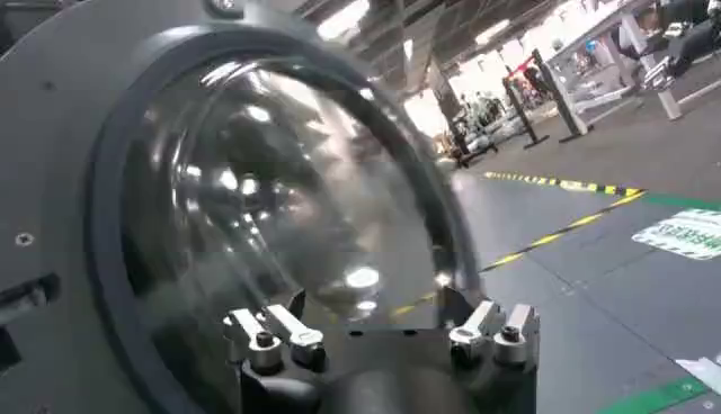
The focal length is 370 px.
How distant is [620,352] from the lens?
30.17 inches

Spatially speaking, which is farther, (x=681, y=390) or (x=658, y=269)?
(x=658, y=269)

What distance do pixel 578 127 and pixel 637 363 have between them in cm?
339.5

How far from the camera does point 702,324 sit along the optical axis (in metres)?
0.72

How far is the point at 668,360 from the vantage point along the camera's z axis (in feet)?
2.25

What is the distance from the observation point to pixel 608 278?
3.452 feet

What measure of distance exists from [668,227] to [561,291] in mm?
390

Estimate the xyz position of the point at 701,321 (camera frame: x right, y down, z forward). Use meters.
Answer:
(0.672, 0.216, 0.731)

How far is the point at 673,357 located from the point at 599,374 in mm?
127

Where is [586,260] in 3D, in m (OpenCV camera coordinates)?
(0.747, 0.162, 1.229)

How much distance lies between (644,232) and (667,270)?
0.30m

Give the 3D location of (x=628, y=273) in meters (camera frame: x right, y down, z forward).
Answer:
(0.736, 0.172, 1.018)

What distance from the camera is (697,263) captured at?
2.953 ft

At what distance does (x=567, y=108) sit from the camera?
11.390ft

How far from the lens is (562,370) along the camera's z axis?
808 millimetres

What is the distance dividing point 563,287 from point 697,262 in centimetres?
32.9

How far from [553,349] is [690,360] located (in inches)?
10.59

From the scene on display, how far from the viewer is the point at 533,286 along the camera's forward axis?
4.122ft

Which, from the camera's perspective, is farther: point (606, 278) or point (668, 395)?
point (606, 278)

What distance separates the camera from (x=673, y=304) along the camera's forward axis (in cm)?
81.2
